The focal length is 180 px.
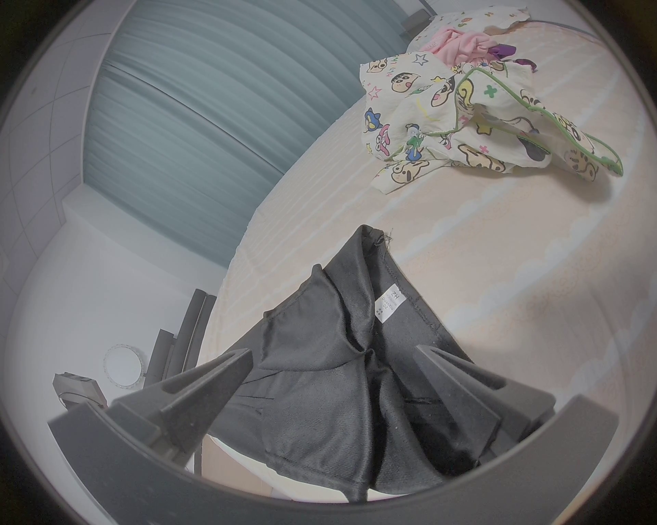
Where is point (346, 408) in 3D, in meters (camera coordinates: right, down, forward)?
(0.013, 0.110, 0.110)

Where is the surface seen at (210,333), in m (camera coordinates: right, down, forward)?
(-0.504, 0.300, 0.640)

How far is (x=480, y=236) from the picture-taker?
0.114 m

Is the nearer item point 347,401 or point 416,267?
point 347,401

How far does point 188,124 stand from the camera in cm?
100.8

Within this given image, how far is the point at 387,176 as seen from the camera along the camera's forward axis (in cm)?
21.3

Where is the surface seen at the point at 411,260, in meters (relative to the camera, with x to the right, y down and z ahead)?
(0.077, -0.002, 0.156)

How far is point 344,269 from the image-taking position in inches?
7.55

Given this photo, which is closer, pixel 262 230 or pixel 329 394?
pixel 329 394

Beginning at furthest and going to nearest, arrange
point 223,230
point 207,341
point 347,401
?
point 223,230 > point 207,341 > point 347,401

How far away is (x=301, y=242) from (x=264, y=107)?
4.619 feet

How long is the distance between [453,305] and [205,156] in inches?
76.48

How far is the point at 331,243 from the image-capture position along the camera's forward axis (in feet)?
0.891

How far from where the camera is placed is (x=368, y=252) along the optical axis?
189 millimetres

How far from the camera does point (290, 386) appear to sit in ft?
0.565

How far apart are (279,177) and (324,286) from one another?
5.180 feet

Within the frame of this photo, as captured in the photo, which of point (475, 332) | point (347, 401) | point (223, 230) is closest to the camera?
point (475, 332)

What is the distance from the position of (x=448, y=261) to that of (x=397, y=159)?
0.584 feet

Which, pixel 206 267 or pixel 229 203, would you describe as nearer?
pixel 229 203

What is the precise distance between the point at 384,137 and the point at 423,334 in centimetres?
25.9

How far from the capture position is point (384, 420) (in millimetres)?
89

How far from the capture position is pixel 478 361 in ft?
0.264

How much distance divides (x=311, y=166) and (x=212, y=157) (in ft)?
4.248
